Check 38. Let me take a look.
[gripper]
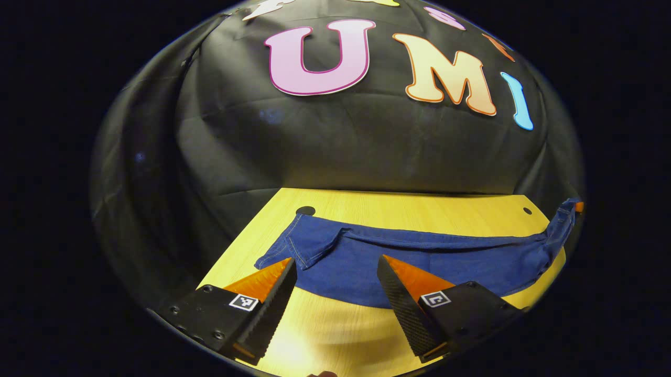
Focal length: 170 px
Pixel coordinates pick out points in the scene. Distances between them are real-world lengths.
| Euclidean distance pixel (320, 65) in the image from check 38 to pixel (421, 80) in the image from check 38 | 10.0 cm |
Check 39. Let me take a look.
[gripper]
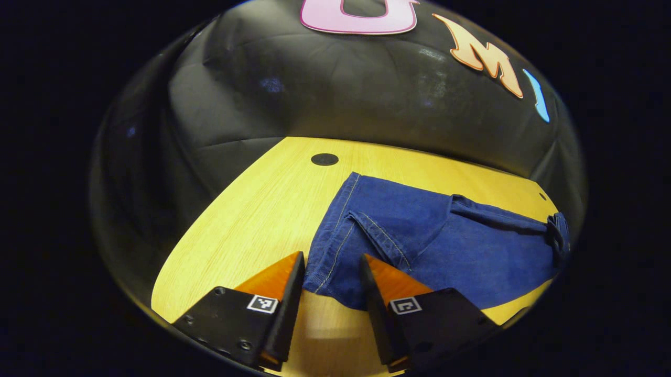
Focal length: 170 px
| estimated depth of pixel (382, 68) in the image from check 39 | 9.6 cm |
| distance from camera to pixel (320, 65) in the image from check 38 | 11.7 cm |
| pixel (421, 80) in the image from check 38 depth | 11.1 cm |
